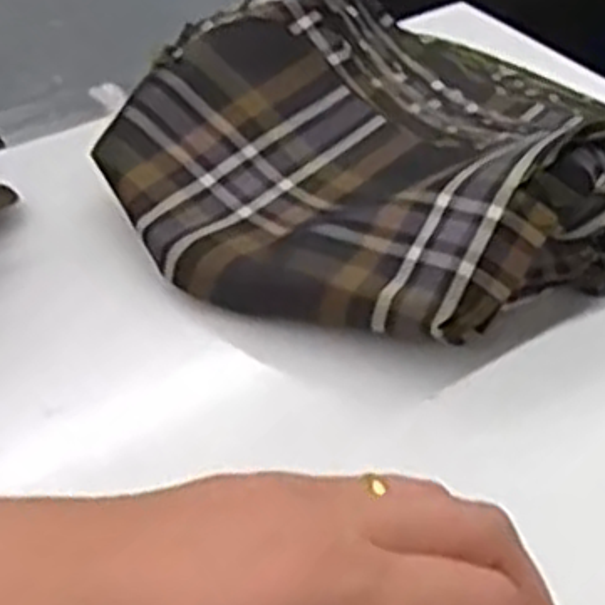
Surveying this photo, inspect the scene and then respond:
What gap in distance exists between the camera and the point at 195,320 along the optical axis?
51.1 centimetres

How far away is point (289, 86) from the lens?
593 mm

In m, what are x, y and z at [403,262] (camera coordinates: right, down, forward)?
(0.045, -0.018, 0.474)

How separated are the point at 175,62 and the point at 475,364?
0.793ft

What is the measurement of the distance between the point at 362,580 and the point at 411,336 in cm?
25.3

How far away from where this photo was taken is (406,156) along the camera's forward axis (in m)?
0.572

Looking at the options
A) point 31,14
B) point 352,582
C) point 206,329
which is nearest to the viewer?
point 352,582

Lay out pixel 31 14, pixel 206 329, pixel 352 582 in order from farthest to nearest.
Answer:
pixel 31 14 > pixel 206 329 > pixel 352 582

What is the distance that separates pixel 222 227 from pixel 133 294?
2.16 inches

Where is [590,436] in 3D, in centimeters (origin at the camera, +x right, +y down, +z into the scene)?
(12.4, 5.8, 45.3)

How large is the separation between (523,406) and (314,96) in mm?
225

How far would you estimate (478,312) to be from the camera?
0.471m

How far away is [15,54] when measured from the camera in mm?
816

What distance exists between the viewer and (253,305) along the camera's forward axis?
1.655 feet

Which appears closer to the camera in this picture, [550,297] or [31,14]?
[550,297]

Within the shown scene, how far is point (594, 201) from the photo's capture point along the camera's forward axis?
490 millimetres

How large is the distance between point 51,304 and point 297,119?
6.47 inches

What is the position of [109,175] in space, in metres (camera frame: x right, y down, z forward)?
(-0.098, -0.065, 0.559)

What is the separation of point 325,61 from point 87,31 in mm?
309

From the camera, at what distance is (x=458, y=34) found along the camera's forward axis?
71.4 cm

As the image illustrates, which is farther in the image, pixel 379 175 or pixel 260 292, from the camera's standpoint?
pixel 379 175

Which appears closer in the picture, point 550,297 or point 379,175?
point 550,297

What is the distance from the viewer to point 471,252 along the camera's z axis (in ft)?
1.506
